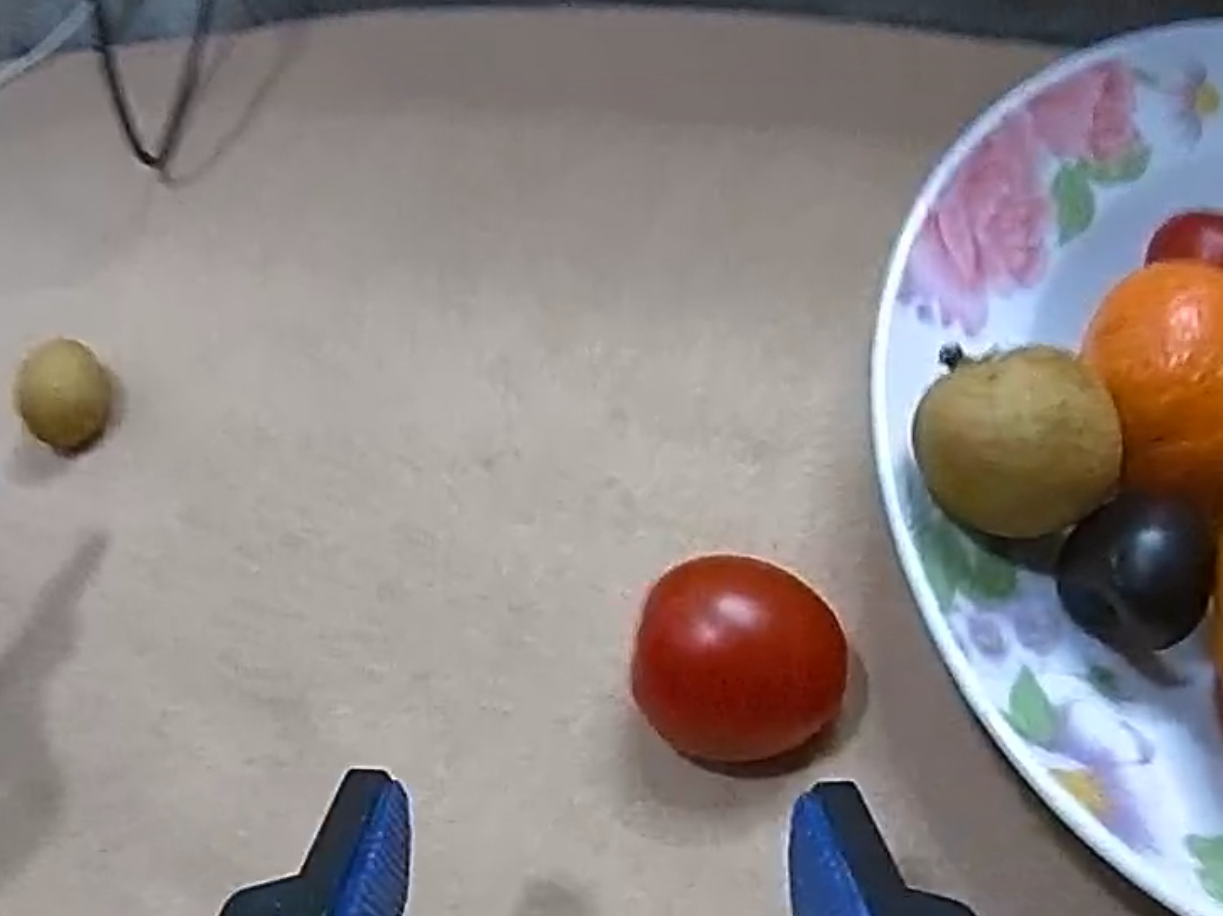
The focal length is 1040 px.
Does the left side of the frame lie nearer to the floral plate seen at (1018, 152) than the right side does?
[A] no [B] yes
A
Sweeping your eyes left to right across the picture, which one do you see second, the red tomato seen at (739, 658) or the tan fruit seen at (1018, 442)?
[A] the red tomato [B] the tan fruit
B
Moving a pointer leftward across the image, is the red tomato seen at (739, 658) reached after the tan fruit seen at (1018, 442)?
[A] yes [B] no
A
If the image were cropped to keep only x >= width / 2, would the dark plum be cut out?
[A] no [B] yes
A
Suppose two grippers wait at opposite side edges of the image. Which one, left or right, has the longer reach to the floral plate seen at (1018, 152)?
[A] left [B] right
A
